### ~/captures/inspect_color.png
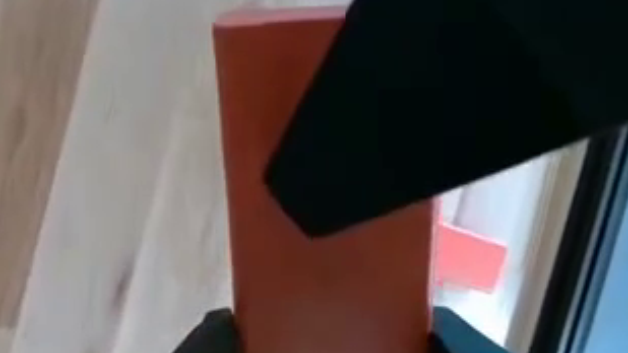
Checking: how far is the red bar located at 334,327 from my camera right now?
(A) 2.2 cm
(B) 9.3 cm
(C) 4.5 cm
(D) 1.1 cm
(B)
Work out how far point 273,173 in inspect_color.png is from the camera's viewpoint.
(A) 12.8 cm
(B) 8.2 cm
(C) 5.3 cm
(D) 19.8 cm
(B)
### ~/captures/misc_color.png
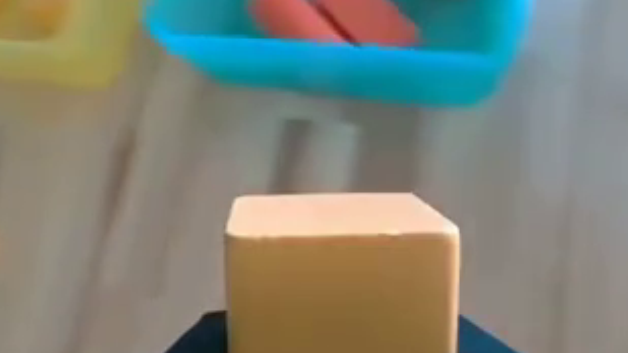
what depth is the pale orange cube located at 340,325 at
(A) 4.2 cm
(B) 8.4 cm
(B)
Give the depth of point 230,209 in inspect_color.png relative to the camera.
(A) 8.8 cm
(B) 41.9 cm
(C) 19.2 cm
(A)
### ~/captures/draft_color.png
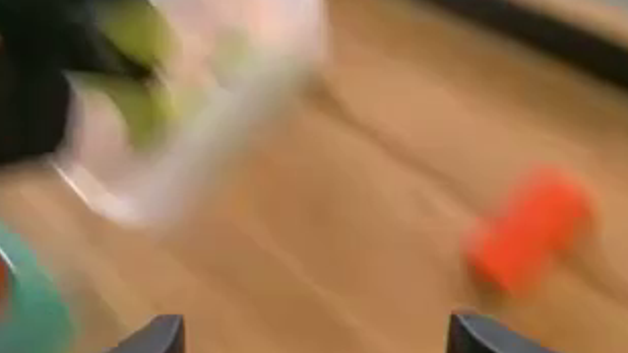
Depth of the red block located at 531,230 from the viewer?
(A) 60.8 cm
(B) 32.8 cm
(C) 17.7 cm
(B)
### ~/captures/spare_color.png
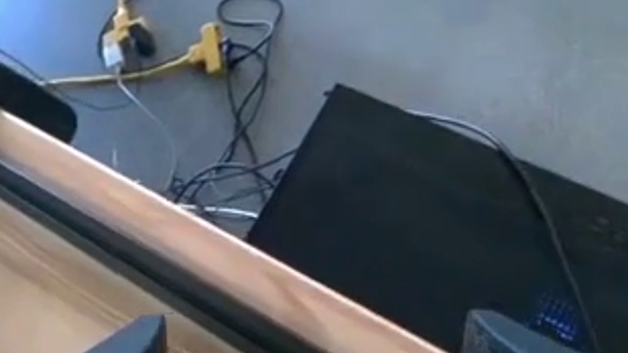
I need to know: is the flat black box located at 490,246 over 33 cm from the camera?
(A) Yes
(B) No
(A)
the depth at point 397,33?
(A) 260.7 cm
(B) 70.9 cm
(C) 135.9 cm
(C)
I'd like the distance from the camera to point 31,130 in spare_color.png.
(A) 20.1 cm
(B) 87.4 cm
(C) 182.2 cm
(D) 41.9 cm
(D)
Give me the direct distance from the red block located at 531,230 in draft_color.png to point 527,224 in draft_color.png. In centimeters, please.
0.4 cm.
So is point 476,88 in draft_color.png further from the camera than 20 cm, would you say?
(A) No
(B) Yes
(B)
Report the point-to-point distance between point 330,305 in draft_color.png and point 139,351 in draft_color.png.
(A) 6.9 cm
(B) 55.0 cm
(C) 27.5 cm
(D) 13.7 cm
(C)
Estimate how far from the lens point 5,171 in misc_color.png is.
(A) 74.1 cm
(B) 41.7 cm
(B)
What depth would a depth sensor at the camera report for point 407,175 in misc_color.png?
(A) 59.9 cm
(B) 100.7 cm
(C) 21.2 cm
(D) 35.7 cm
(D)
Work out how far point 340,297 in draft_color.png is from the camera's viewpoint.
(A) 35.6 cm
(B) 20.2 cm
(A)
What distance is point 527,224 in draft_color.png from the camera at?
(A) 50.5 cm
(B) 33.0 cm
(B)
